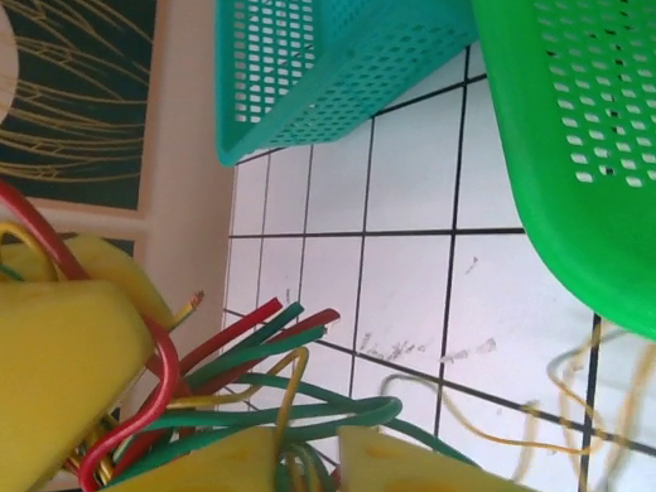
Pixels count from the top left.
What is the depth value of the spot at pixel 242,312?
621 mm
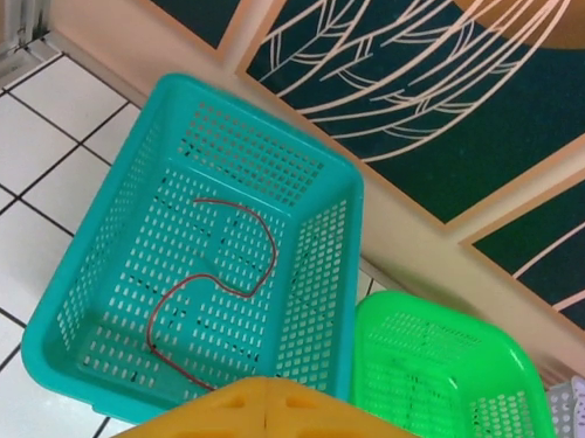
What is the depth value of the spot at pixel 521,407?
548 mm
